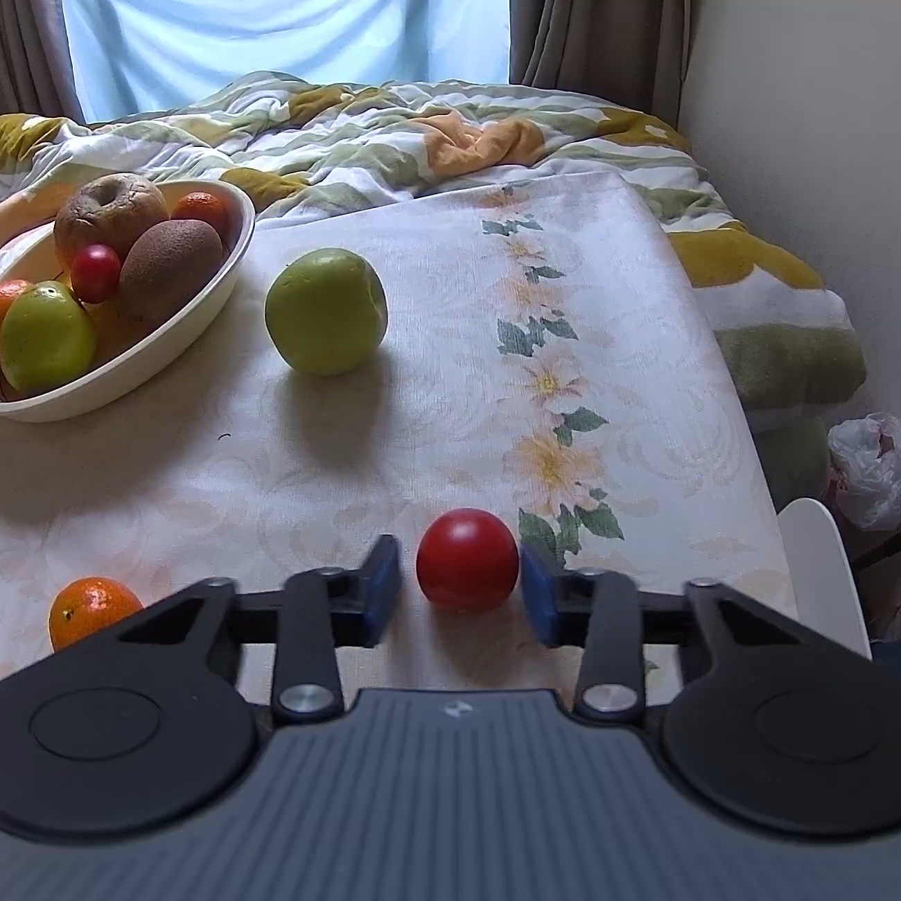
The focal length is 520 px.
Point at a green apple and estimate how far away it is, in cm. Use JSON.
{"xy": [324, 308], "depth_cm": 18.2}
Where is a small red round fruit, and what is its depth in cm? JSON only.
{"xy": [466, 564], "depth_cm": 12.4}
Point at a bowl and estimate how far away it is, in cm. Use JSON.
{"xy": [127, 357], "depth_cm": 17.3}
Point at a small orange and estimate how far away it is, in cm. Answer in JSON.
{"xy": [89, 605], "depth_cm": 11.8}
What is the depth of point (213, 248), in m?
0.216
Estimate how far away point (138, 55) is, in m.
0.983
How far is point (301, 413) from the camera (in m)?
0.198
